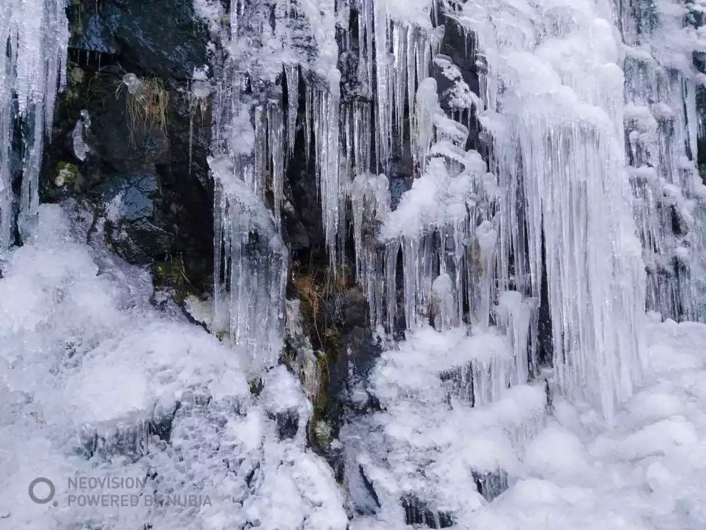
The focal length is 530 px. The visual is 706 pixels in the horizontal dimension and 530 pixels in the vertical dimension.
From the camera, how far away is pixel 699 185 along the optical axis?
6.57 m

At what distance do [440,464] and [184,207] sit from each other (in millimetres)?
2743

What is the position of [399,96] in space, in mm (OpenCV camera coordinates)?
(400, -1439, 4516)

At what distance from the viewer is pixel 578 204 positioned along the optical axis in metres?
4.57

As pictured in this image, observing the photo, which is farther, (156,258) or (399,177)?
(399,177)

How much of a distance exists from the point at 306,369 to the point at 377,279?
97 centimetres

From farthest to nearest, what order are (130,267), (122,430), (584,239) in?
(584,239) > (130,267) > (122,430)

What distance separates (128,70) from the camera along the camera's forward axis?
3.84 meters

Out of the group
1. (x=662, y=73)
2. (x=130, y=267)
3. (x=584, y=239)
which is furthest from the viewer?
(x=662, y=73)

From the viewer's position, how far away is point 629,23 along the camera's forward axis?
6535 mm

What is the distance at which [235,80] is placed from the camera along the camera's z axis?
3975 mm

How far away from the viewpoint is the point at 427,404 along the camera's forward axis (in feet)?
14.0

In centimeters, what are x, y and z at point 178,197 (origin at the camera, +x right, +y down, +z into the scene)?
(-132, -50, 398)

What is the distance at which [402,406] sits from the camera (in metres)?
4.23

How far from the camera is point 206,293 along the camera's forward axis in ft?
13.3

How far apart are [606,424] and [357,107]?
335 centimetres

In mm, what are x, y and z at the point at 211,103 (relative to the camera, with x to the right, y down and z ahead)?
(-1057, -1208, 3945)

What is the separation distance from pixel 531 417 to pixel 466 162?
227 centimetres

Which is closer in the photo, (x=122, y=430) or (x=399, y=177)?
(x=122, y=430)

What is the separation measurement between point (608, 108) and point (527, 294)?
1.86 meters

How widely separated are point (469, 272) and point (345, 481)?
6.67ft

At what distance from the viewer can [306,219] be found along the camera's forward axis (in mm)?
4355

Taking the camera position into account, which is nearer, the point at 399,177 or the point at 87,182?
the point at 87,182
